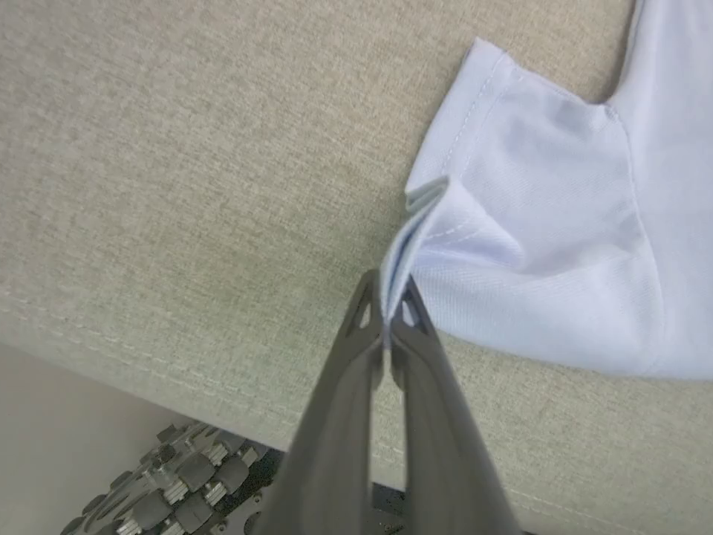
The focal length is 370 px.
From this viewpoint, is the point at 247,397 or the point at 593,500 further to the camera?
the point at 593,500

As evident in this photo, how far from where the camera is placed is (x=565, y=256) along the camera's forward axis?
139 mm

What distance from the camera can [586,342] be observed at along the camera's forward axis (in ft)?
0.458

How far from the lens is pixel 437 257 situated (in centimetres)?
12.7

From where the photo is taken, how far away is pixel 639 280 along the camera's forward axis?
0.144 m

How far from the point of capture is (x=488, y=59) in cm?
13.1

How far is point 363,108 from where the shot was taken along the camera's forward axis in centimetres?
13.0

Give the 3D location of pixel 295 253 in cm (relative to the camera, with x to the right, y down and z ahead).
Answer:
(-2.1, -0.5, 12.9)

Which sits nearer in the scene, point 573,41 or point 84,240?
point 84,240

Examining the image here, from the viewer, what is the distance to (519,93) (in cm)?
13.4

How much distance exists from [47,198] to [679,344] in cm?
24.9

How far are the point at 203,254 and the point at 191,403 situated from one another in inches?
2.07

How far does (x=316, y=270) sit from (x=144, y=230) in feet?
0.189

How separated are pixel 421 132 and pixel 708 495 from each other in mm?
232

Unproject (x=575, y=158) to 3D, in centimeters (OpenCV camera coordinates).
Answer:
(8.8, -4.4, 13.9)

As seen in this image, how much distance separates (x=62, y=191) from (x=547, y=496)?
0.727 feet

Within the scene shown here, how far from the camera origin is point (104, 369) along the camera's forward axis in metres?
0.125

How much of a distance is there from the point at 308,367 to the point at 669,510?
7.70 inches

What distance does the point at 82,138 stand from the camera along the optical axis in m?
0.115

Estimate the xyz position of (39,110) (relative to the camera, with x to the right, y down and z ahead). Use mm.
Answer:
(-100, -49, 113)

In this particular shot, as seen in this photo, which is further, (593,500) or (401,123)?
(593,500)
